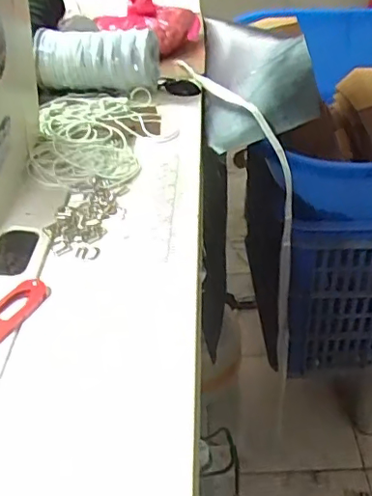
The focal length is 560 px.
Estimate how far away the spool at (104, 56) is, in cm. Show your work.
Edge pixels: (34, 60), (159, 60)
Physical size ≈ 13.7 cm
Size in the image = 159 - 34 = 125 px
Depth = focal length · physical size / size in the image = 560 · 13.7 / 125 = 61.4 cm
